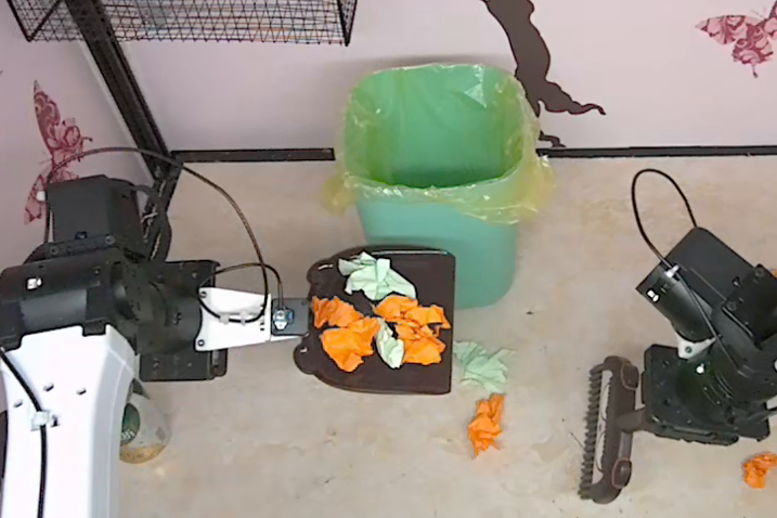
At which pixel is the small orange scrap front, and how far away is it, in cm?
(755, 470), 89.8 cm
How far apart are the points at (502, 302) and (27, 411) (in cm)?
68.0
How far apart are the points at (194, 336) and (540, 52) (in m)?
0.69
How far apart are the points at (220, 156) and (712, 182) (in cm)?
77.6
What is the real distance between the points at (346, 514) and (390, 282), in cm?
30.1
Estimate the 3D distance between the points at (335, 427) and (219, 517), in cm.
15.9
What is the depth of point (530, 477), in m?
0.91
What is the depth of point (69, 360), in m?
0.46
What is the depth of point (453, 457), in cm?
92.2
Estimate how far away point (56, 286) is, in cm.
49.0
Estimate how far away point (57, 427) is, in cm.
44.2
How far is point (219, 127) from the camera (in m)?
1.24
